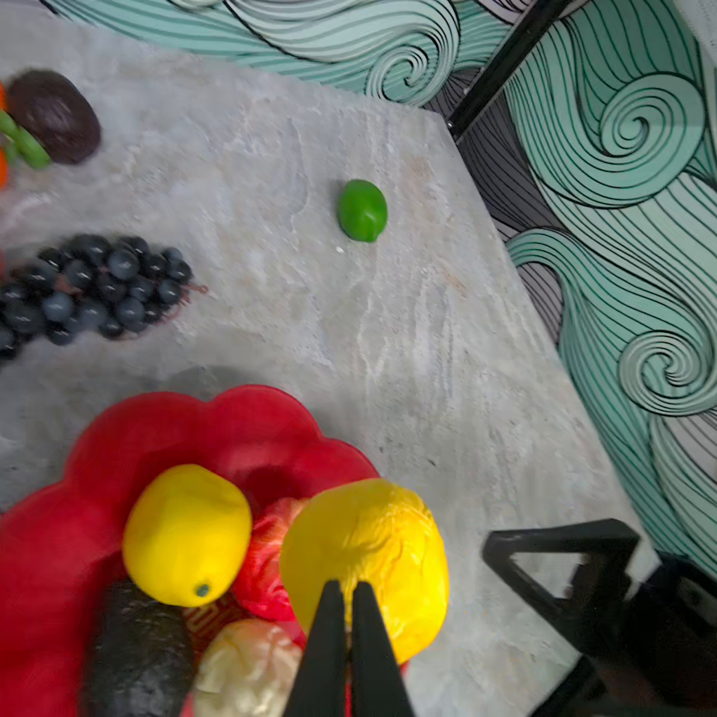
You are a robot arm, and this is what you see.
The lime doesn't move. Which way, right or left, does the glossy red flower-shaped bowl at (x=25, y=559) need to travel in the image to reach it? right
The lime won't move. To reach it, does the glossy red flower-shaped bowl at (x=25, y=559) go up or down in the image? up
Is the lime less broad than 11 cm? yes
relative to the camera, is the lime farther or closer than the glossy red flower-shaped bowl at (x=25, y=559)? farther
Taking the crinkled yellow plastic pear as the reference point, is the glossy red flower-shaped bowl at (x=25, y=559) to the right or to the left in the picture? left
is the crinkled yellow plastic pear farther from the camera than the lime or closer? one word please closer
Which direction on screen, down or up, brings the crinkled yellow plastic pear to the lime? up
